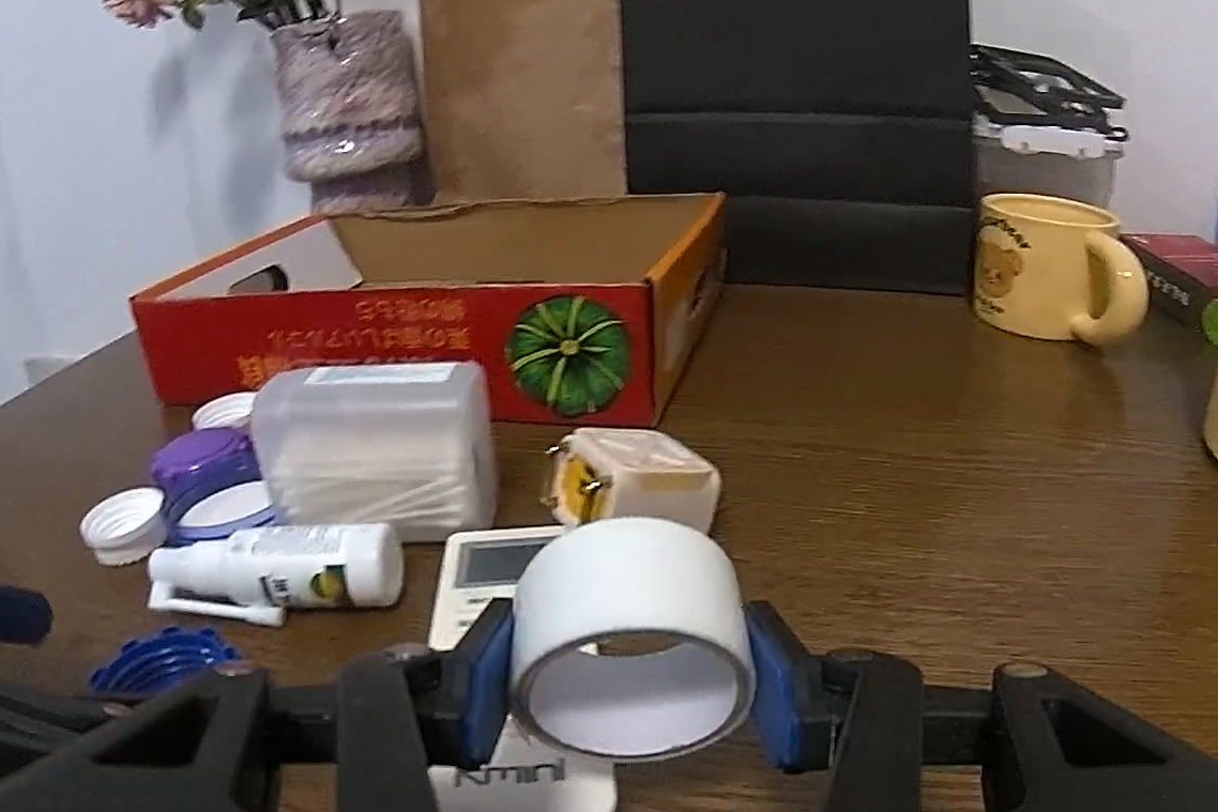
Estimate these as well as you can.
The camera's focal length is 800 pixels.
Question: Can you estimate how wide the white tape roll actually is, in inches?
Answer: 1.5 inches or so.

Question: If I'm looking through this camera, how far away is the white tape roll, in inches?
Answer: It's roughly 4.5 inches from the lens.

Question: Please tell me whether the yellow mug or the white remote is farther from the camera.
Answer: That would be the yellow mug.

